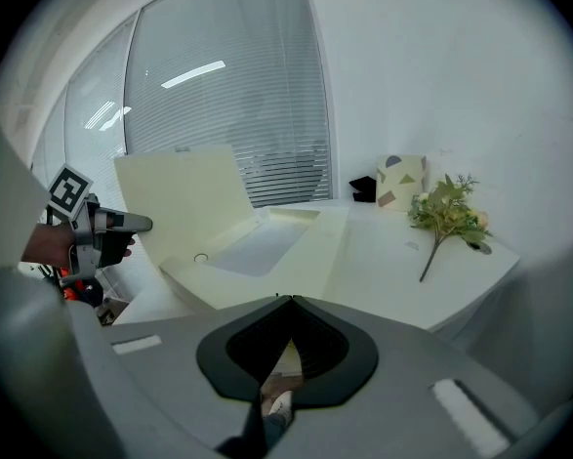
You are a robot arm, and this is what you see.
[request] Would you say the point at (255, 97) or the point at (266, 259) is farther from the camera?
[A] the point at (255, 97)
[B] the point at (266, 259)
[reply] [A] the point at (255, 97)
[request] Estimate how far from the lens the point at (266, 213) is.
[A] 28 cm
[B] 70 cm
[C] 18 cm
[D] 44 cm
[reply] [D] 44 cm
[request] Does the gap between the lens and the point at (427, 223) exceed 50 cm?
[A] No
[B] Yes
[reply] [A] No
[request] How far is the point at (261, 153) from where the picture was taken?
[A] 43 cm
[B] 60 cm
[reply] [B] 60 cm
[request] does the camera sit more than 40 cm from the point at (325, 213)
[A] No
[B] Yes
[reply] [A] No
[request] At what distance from the camera does the point at (259, 143) appear?
[A] 136 cm
[B] 89 cm
[C] 208 cm
[D] 58 cm
[reply] [D] 58 cm
